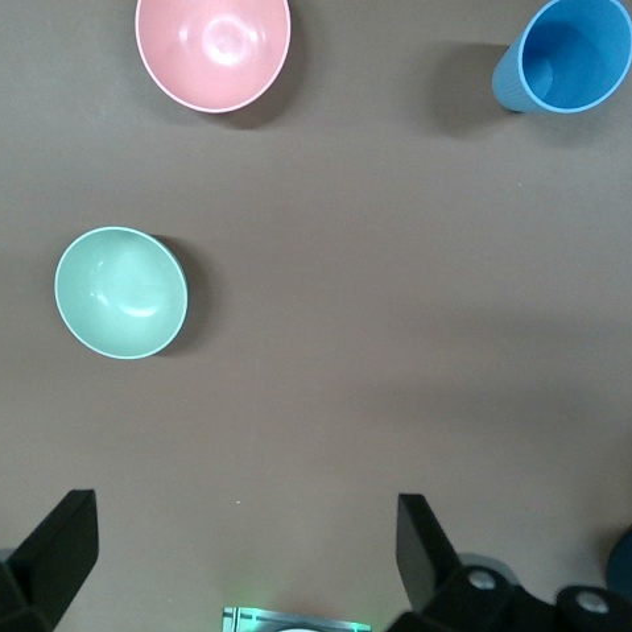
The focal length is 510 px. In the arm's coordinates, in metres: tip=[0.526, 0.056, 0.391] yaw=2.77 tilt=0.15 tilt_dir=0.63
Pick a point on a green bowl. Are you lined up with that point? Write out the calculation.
Green bowl: pixel (119, 284)
Going straight down, the gripper lands at: (301, 286)
Error right in the picture: about -0.198 m
Error up in the picture: about 0.002 m
Picture right, in the arm's axes = (cos(yaw), sin(yaw)) = (cos(2.77), sin(2.77)) = (-0.932, 0.363)
Picture up, in the arm's axes = (-sin(yaw), cos(yaw)) = (-0.363, -0.932)
Move = error right * picture right + error up * picture up = -0.198 * (-0.932, 0.363) + 0.002 * (-0.363, -0.932) = (0.184, -0.074) m
New position = tip + move = (0.526, 0.056) + (0.184, -0.074) = (0.710, -0.018) m
Length of the move = sqrt(0.184^2 + (-0.074)^2) = 0.198 m
Lined up (within 0.02 m)? 0.198 >= 0.02, so no
